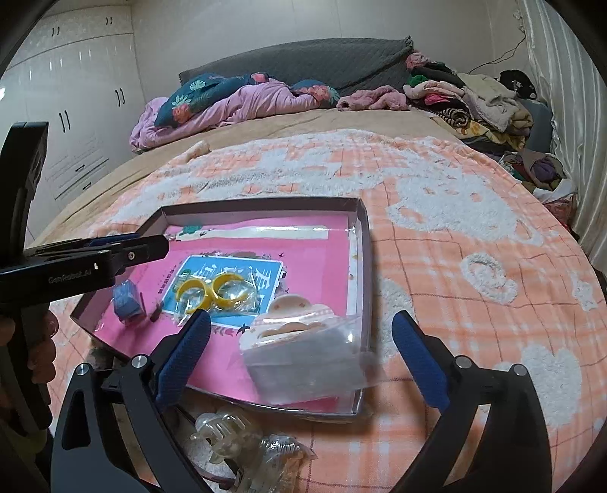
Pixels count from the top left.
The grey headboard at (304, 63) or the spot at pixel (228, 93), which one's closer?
spot at pixel (228, 93)

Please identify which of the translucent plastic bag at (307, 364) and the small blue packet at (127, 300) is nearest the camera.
translucent plastic bag

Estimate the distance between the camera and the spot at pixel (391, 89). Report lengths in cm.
118.2

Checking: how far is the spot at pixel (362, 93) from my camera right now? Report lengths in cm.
114.7

